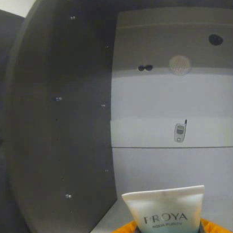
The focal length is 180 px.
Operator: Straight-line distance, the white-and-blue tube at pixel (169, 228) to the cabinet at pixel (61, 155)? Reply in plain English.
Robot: It comes to 20.5 cm.
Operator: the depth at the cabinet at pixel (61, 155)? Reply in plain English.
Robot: It's 26.5 cm away.
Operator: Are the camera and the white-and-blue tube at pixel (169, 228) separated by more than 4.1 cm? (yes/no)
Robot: Yes.
